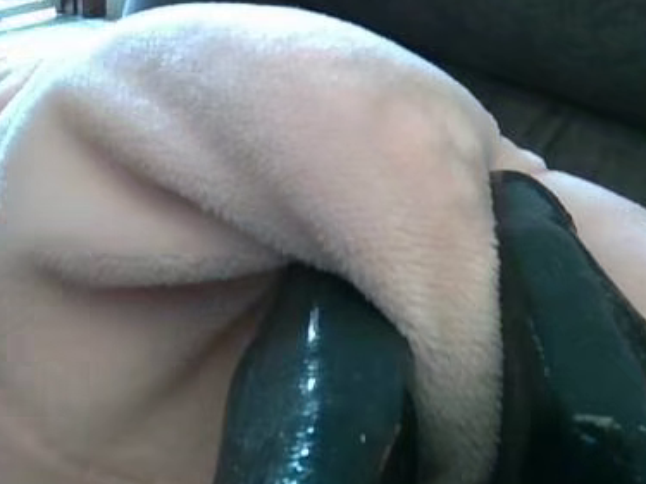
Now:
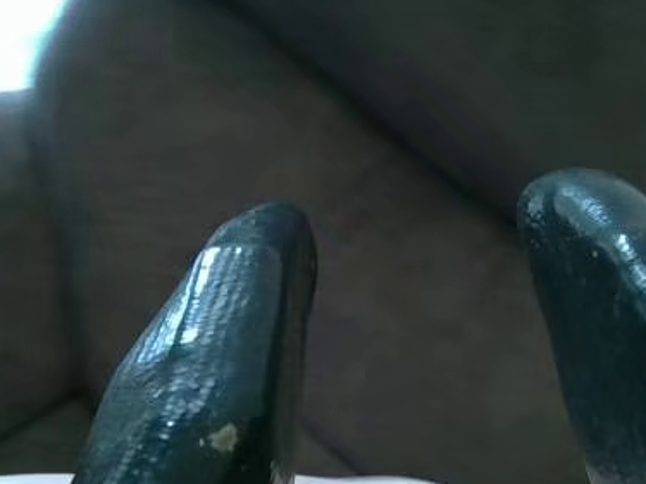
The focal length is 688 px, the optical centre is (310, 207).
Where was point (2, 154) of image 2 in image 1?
hidden
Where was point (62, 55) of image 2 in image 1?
hidden
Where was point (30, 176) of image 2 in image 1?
hidden
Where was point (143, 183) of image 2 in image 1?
hidden
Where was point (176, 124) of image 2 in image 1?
hidden
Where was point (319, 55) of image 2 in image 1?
[346, 4]
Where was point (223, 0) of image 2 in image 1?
out of view
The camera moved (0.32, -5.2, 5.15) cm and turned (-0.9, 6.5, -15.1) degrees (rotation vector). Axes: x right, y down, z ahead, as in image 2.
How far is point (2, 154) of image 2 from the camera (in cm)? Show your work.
Same point in image 1: hidden, so can't triangulate
Depth ~ 53.8 cm
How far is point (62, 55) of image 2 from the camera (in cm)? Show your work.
Same point in image 1: hidden, so can't triangulate
Depth ~ 49.9 cm
